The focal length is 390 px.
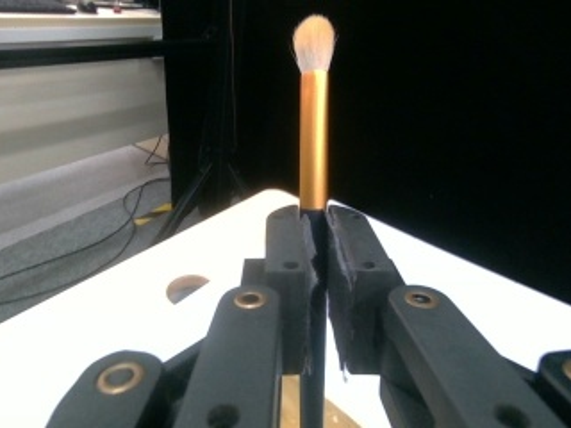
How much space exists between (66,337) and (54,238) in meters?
1.325

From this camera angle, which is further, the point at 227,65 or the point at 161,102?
the point at 161,102

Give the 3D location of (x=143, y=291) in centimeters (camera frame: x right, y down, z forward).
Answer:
(-14.1, 7.7, 38.0)

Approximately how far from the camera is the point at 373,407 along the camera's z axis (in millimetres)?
288

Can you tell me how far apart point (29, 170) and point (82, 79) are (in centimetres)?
35.8

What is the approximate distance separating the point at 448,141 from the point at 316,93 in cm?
81.6

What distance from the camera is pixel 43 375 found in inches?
11.45

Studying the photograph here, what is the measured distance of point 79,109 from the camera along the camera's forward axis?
4.386ft

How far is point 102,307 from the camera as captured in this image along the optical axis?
1.166ft

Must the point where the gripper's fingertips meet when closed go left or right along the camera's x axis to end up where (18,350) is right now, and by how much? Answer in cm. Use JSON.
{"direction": "left", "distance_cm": 22.4}

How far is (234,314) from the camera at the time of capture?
2.53 inches

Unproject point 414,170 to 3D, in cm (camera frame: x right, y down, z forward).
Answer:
(29.8, -10.1, 89.8)

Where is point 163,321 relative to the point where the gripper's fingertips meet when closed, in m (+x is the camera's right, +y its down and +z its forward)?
(-0.113, 0.086, 0.216)

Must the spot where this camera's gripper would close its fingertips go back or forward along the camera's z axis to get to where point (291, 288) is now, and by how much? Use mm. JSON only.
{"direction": "back", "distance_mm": 38}

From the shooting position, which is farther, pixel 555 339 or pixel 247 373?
pixel 555 339

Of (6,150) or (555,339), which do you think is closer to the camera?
(555,339)

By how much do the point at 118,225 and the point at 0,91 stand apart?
64.1 cm

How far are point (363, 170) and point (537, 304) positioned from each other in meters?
0.606

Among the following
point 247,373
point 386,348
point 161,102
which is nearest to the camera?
point 247,373

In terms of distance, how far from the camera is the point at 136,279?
0.393m

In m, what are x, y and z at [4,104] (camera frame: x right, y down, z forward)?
(-0.844, -0.330, 1.128)

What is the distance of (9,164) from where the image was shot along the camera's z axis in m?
1.205

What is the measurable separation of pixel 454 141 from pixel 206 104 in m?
0.825

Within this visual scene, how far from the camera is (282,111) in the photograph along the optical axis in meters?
1.146

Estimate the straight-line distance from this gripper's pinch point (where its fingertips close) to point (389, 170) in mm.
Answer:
867

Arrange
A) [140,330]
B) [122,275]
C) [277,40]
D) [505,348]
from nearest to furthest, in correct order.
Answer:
[140,330]
[505,348]
[122,275]
[277,40]

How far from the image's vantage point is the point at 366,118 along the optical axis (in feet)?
3.063
